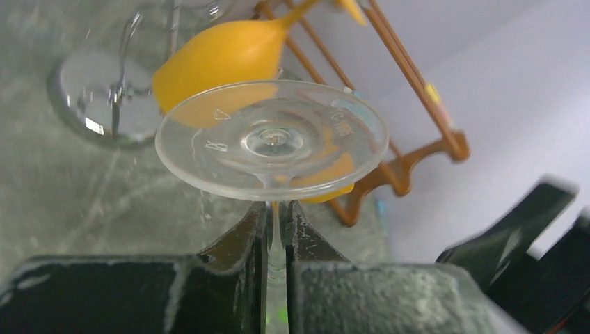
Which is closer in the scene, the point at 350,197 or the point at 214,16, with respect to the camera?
the point at 214,16

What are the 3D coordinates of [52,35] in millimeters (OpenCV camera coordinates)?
(-317, -174, 389)

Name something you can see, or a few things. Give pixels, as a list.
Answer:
- clear glass [271,139]

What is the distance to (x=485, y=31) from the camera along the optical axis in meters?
0.835

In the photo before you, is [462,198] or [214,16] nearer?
[214,16]

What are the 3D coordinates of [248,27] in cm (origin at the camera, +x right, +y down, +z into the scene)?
(-3.5, -10.8, 22.8)

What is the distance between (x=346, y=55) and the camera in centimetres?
83.4

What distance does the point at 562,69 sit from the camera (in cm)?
71.5

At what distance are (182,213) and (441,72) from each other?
0.865m

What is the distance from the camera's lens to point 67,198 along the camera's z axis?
32.8cm

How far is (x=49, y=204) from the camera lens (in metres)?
0.314

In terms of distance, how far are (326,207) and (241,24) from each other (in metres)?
0.533

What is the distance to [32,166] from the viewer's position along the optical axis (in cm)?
31.7

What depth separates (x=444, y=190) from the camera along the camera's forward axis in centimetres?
84.1

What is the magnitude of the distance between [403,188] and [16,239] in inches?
25.23

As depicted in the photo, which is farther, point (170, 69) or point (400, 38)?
point (400, 38)

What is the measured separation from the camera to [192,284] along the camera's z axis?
33 mm

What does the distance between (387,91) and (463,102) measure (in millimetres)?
244
